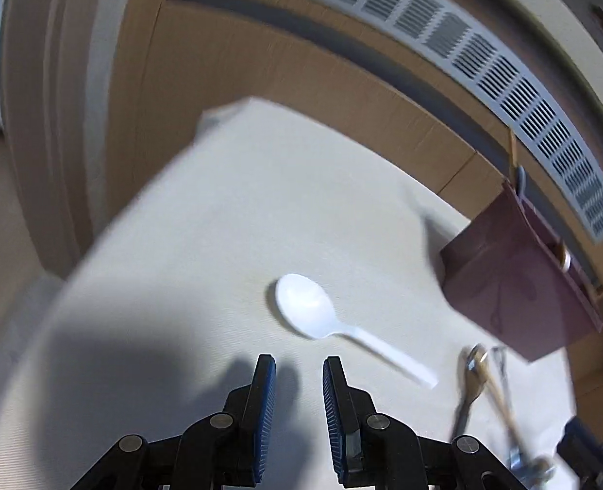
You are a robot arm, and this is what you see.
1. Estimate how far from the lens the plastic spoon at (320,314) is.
~17.9 centimetres
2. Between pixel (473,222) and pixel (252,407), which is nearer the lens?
pixel (252,407)
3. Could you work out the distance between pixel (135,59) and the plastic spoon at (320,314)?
~41.7 centimetres
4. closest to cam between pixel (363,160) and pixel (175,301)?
pixel (175,301)
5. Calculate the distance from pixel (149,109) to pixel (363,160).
~31.3 centimetres
